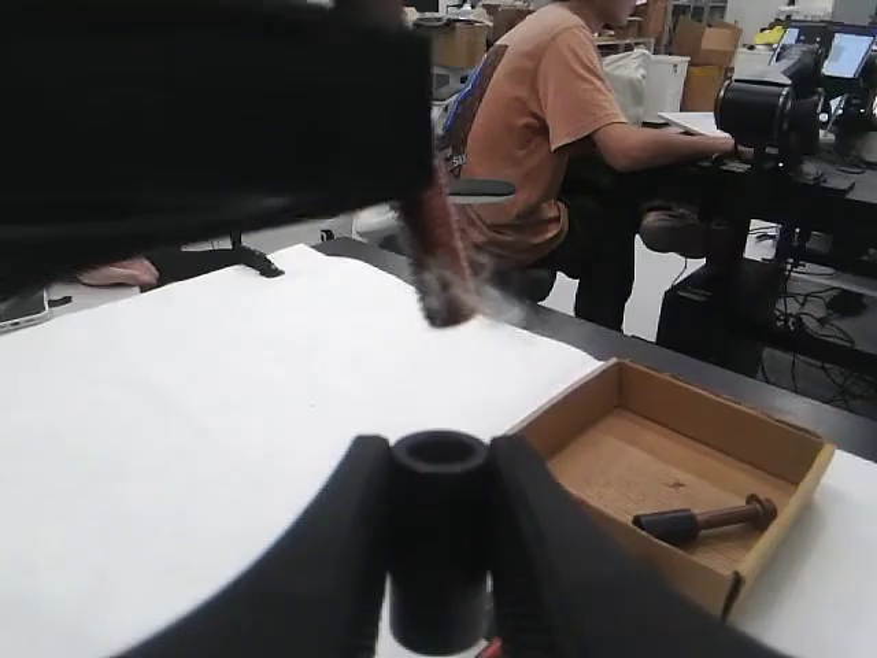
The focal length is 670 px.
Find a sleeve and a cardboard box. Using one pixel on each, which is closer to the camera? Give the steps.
Sleeve: at (577, 99), depth ≈ 134.7 cm
Cardboard box: at (637, 442), depth ≈ 48.5 cm
Depths: 48.5 < 134.7
Answer: cardboard box
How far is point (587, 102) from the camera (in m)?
1.338
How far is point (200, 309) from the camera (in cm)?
66.5
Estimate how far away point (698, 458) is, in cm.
47.1
